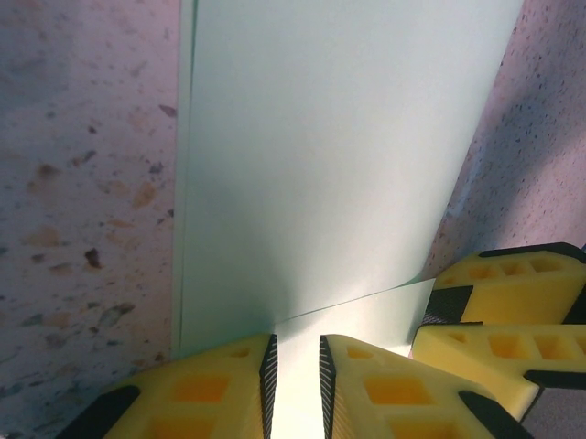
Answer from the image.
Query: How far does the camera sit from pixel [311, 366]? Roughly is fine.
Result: It's about 4 inches away.
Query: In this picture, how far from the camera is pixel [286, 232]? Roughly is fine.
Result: Around 3 inches.
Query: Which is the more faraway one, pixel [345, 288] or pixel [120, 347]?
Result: The farther one is pixel [345, 288].
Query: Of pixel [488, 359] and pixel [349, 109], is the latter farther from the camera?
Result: Nope.
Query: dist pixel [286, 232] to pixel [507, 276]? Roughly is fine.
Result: They're about 4 inches apart.
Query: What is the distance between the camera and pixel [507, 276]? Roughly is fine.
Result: The camera is 6 inches from pixel [507, 276].
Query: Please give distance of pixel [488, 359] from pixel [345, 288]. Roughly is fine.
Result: Somewhere around 2 inches.
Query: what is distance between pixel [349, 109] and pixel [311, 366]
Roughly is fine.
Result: I'd say 3 inches.
